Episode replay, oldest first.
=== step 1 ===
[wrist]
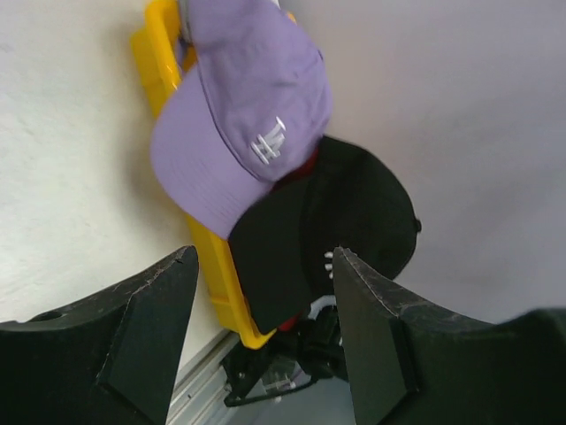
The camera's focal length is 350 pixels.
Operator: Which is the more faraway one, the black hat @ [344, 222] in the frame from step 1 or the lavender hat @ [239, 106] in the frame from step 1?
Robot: black hat
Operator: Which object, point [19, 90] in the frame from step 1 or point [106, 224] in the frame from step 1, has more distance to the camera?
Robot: point [106, 224] in the frame from step 1
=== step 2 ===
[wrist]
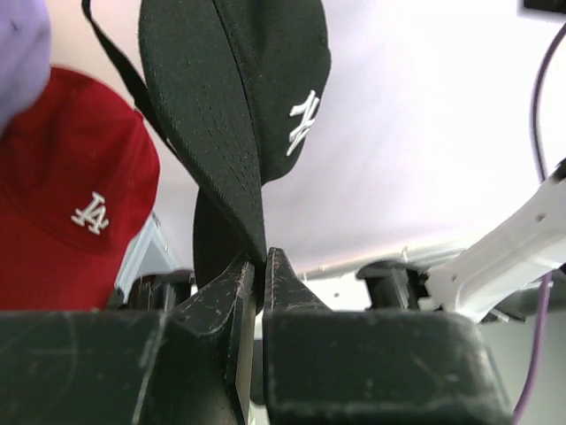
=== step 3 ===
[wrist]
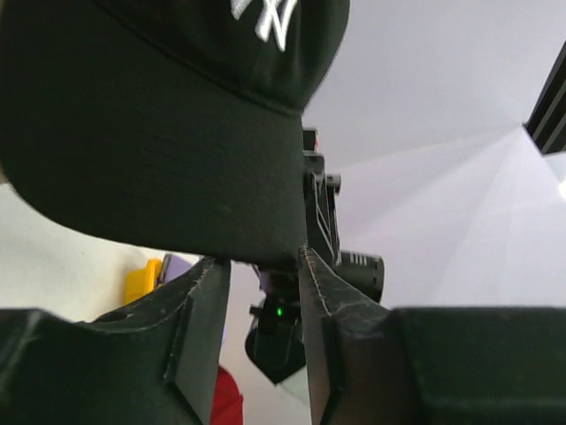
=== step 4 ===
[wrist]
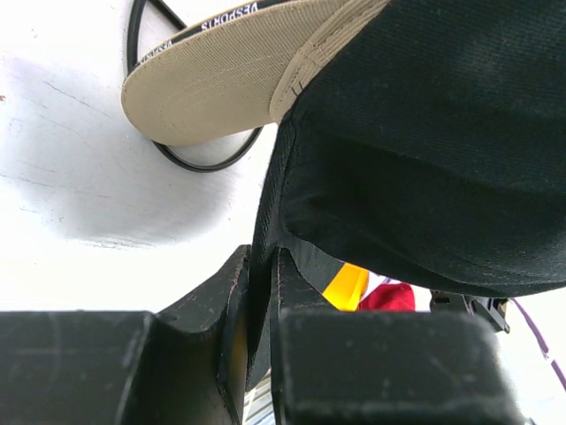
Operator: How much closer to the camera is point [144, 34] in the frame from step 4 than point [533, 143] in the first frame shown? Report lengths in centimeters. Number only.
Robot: 30.9
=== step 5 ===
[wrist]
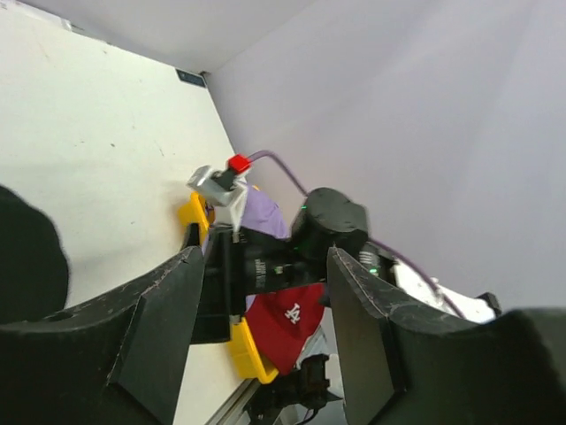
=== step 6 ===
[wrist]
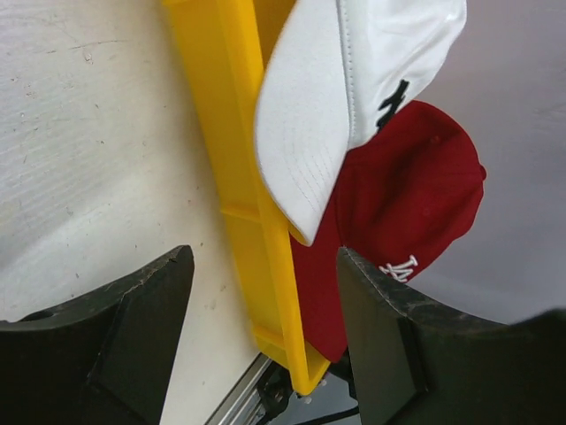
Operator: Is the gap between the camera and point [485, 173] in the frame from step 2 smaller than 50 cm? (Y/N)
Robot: N
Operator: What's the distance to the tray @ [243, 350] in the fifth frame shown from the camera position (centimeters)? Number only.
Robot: 62.7
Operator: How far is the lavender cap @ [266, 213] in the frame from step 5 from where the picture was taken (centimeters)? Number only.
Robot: 66.2
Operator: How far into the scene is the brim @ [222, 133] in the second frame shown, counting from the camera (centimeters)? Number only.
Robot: 12.2
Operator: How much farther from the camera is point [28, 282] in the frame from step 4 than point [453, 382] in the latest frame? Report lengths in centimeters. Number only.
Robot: 11.5
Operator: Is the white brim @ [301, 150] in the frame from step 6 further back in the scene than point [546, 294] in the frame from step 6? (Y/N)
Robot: N
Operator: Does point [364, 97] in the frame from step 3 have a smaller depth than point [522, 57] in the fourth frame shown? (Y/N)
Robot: N
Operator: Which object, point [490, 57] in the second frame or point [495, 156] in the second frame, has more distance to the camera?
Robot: point [495, 156] in the second frame
